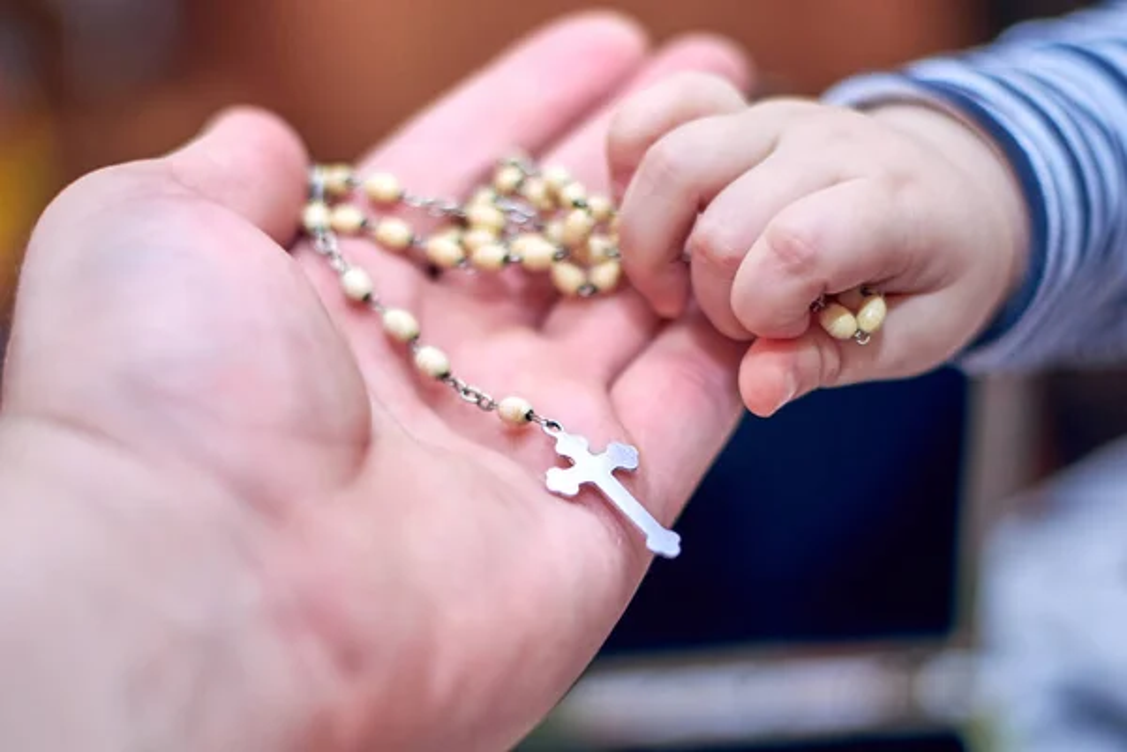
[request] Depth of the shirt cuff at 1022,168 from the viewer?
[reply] about 29.6 cm
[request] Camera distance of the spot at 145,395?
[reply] about 24.0 cm
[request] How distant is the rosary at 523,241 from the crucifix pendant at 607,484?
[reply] about 5.7 cm
